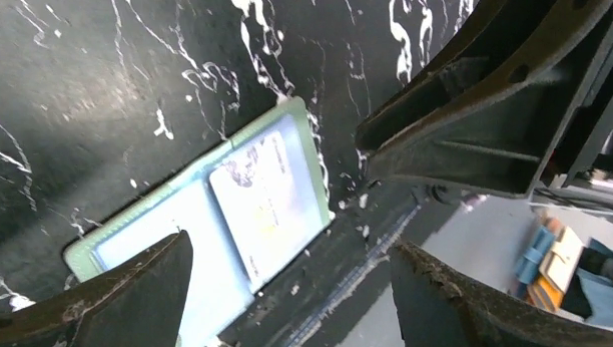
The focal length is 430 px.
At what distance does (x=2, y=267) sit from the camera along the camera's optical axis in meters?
0.171

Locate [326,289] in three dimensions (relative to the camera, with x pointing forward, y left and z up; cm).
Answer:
(35.6, -1.6, -9.6)

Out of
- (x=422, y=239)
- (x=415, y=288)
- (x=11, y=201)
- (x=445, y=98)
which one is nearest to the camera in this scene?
(x=415, y=288)

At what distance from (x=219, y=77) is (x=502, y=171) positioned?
0.153 metres

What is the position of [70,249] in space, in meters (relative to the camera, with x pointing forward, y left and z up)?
(0.188, 0.105, -0.034)

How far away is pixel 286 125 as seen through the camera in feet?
0.894

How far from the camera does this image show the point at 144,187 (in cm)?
21.2

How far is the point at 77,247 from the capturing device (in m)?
0.190

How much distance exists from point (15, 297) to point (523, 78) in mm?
231

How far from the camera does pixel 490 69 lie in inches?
8.66

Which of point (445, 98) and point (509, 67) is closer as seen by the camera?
point (509, 67)

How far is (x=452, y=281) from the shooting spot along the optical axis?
9.7 centimetres

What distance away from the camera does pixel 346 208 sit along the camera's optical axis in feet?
1.148

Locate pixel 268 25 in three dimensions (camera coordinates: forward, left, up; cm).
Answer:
(24.9, 2.2, 8.4)

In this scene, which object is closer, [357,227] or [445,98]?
[445,98]

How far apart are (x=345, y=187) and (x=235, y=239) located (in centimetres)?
11.5

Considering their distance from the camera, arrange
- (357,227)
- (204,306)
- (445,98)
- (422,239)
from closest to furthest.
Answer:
(445,98)
(204,306)
(357,227)
(422,239)

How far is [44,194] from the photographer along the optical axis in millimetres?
177

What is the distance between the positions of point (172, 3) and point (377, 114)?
0.115 metres

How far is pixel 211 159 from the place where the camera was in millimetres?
235

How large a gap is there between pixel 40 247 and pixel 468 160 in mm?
201

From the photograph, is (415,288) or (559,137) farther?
(559,137)

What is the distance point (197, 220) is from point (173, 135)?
4.7 centimetres
